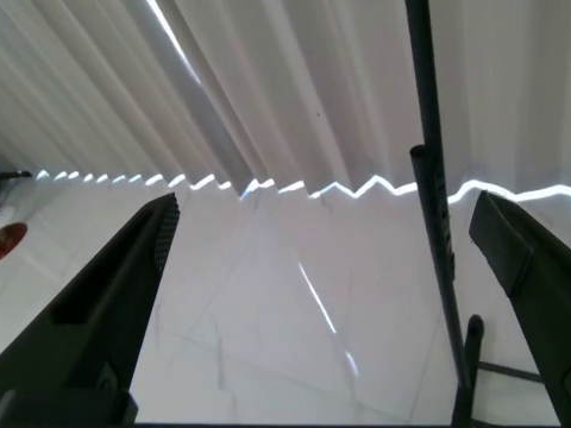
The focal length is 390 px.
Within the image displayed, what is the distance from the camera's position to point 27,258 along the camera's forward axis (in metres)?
1.98

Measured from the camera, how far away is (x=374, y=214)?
4.424 feet

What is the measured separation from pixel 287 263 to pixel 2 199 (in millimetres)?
2218

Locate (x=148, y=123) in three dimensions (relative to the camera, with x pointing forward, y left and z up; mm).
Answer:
(1679, 585, 390)

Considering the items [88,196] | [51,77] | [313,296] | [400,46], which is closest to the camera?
[400,46]

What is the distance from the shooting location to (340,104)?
3.992 ft

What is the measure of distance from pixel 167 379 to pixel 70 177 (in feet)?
5.59

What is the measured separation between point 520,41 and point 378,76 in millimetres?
341

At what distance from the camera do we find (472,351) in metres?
0.94

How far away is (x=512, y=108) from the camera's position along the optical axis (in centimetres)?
99.0

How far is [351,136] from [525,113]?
0.51 meters

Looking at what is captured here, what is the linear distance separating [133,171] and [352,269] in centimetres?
139.4

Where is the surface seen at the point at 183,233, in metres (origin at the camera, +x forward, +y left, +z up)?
(1.661, 0.427, -0.082)

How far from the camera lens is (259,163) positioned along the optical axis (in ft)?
5.32

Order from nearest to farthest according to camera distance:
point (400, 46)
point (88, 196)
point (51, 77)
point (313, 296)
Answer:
point (400, 46) < point (313, 296) < point (51, 77) < point (88, 196)

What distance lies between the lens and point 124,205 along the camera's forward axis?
199.0cm

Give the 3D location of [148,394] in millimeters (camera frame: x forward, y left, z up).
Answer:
(1221, 427, -562)

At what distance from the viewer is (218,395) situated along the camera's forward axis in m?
1.13

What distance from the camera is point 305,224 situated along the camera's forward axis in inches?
56.71

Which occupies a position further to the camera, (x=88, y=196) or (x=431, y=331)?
(x=88, y=196)

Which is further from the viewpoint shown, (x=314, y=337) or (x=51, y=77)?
(x=51, y=77)

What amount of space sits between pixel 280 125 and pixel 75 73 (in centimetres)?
94.4
